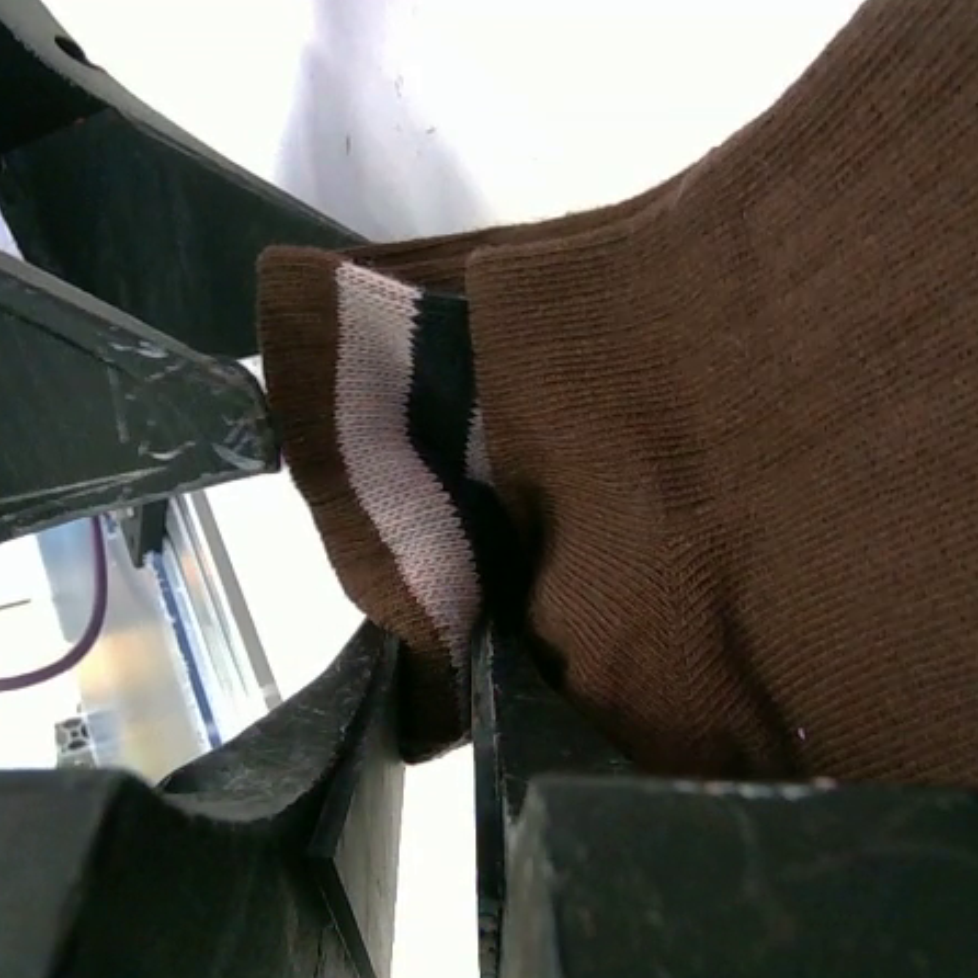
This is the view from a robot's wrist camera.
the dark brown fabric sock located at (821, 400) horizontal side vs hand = right
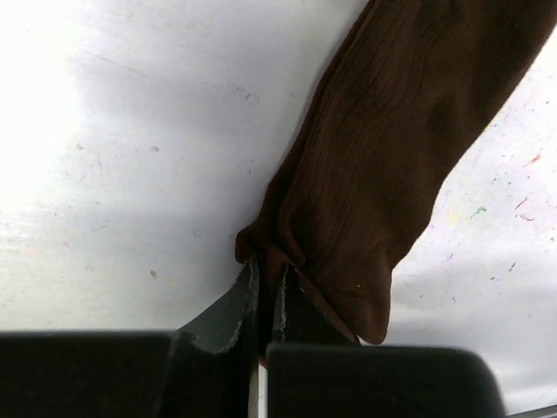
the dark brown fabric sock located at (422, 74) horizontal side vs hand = right
